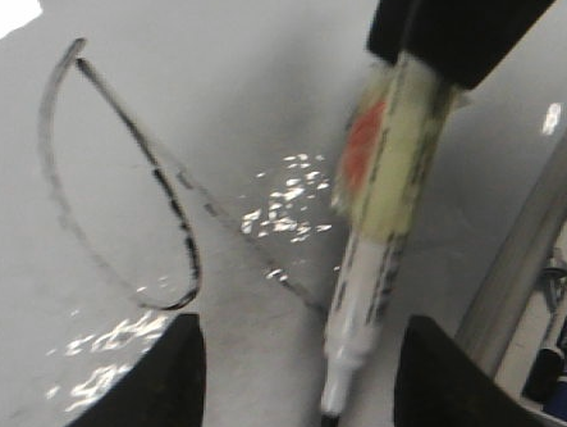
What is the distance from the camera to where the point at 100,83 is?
21.8cm

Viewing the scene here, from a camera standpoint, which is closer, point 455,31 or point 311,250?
point 455,31

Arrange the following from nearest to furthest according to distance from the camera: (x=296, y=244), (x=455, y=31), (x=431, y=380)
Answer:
(x=431, y=380), (x=455, y=31), (x=296, y=244)

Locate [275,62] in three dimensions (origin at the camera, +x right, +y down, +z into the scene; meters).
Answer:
(-0.003, -0.063, 0.259)

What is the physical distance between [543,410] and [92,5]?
0.333 meters

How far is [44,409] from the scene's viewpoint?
175 millimetres

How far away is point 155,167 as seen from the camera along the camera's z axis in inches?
8.52

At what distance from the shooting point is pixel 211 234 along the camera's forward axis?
0.713ft

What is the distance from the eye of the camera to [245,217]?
8.88 inches

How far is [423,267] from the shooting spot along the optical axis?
10.10 inches

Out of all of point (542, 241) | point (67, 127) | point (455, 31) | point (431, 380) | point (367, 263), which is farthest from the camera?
point (542, 241)

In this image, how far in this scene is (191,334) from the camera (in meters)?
0.102

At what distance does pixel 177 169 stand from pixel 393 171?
88 mm

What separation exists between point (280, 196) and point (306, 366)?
0.202ft

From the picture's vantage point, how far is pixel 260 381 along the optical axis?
0.208 metres

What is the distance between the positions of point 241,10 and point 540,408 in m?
0.294

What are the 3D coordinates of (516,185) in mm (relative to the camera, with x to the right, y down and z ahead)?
(112, -14, 302)

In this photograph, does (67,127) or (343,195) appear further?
(67,127)

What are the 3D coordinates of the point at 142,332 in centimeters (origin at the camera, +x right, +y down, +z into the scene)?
(-4.2, 3.6, 19.5)

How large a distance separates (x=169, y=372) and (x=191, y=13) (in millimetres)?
187

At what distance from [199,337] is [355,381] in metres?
0.135

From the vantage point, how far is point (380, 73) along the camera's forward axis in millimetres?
172

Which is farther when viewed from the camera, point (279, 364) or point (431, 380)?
point (279, 364)
